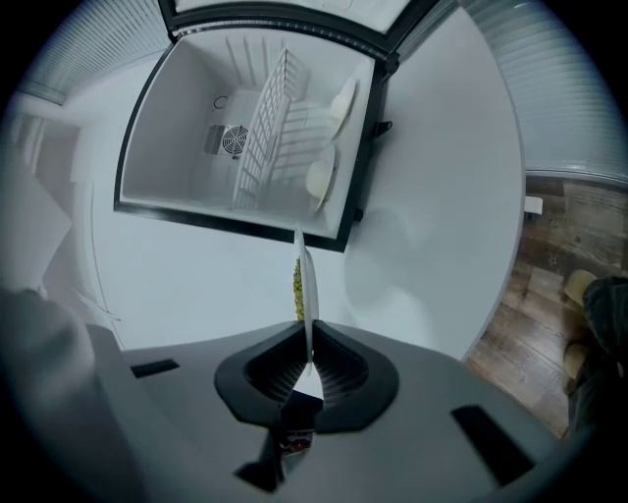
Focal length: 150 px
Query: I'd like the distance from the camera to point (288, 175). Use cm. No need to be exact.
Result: 39 cm
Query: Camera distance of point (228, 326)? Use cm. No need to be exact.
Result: 68 cm
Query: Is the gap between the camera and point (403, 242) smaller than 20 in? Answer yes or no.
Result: yes
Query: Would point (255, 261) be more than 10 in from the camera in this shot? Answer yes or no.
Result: yes
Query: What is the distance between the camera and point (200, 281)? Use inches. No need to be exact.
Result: 23 in
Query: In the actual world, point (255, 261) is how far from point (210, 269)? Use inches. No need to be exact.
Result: 9 in
